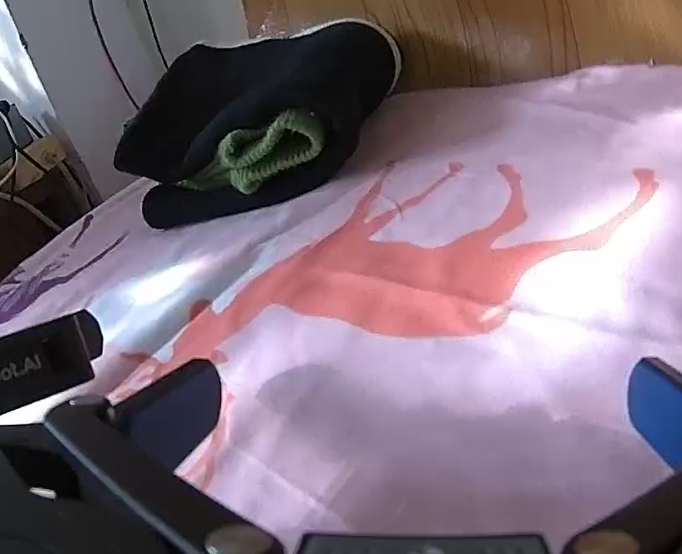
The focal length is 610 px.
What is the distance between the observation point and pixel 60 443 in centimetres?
8.1

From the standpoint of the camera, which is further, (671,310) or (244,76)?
(244,76)

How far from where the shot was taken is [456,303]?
0.788 feet

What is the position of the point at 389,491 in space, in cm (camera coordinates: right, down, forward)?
(1.3, 6.4, 18.0)

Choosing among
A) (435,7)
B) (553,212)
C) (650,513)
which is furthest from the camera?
(435,7)

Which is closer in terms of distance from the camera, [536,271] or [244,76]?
[536,271]

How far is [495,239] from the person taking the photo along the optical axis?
265 millimetres

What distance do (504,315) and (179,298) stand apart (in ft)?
0.592

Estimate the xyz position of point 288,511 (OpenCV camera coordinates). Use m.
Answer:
(-0.018, 0.074, 0.189)

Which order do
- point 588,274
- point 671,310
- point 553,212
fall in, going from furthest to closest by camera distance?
point 553,212, point 588,274, point 671,310

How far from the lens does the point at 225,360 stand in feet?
0.886

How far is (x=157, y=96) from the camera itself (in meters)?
0.433

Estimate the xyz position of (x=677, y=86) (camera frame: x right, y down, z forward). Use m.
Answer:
(0.197, -0.111, 0.322)

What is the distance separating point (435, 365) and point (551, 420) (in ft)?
0.170

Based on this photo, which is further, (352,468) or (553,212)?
(553,212)

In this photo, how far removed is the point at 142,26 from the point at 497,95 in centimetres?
47.1

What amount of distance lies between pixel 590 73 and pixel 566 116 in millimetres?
77

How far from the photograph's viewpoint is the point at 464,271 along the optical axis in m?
0.255

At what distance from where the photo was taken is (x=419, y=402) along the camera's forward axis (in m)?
0.205

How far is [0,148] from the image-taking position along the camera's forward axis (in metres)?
0.634

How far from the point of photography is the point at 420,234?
0.293m

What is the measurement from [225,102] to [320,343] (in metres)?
0.232

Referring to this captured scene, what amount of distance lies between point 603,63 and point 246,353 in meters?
0.315
